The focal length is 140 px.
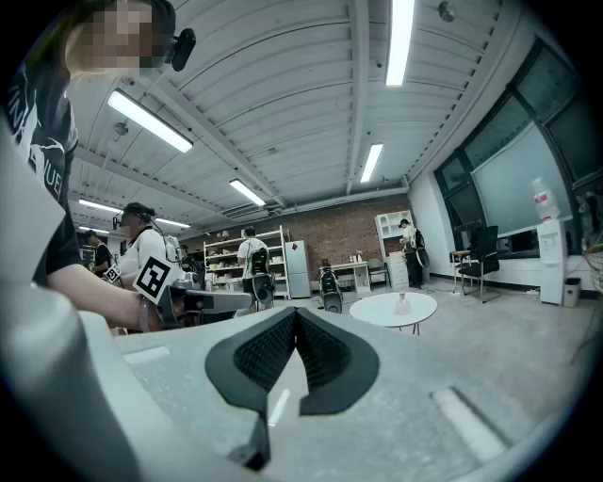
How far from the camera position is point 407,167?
9.510ft

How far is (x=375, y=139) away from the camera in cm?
207.6

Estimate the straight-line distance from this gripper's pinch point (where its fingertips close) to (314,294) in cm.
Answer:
392.3

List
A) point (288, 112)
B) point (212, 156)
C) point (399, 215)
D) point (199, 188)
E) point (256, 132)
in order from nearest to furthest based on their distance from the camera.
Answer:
point (288, 112), point (256, 132), point (212, 156), point (199, 188), point (399, 215)

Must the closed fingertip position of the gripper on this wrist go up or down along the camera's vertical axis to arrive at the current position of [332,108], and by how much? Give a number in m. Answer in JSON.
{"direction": "up", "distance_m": 1.767}

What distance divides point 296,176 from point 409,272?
136.40 inches

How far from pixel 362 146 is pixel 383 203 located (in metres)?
2.186

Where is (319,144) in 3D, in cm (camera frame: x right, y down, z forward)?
(33.9, -157.7, 217.7)

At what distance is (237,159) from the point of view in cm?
201.9

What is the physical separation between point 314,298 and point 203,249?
409.2 centimetres

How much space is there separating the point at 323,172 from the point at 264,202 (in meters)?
1.553

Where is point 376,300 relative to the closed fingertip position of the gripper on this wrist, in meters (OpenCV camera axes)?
(0.521, 0.384, 0.734)

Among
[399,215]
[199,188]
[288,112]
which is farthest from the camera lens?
[399,215]

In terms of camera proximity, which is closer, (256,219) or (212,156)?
(212,156)

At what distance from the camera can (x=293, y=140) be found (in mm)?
2035

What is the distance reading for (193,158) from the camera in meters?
1.905

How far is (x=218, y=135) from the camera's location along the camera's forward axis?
1.546m

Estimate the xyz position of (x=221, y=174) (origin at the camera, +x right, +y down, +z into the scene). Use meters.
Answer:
(-1.586, -1.250, 2.534)

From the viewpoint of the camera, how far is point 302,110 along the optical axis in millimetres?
1506

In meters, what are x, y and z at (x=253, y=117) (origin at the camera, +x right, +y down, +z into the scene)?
(-0.610, -1.575, 1.499)

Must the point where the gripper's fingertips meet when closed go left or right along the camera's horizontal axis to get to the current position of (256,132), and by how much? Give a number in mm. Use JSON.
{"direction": "left", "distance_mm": 629}

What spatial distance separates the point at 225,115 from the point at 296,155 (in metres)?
1.376

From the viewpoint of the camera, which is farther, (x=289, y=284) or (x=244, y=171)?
(x=289, y=284)

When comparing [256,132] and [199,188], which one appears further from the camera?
[199,188]

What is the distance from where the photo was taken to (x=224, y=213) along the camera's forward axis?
13.071 ft

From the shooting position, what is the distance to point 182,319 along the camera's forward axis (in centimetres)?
16.9

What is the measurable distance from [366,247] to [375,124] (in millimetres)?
2996
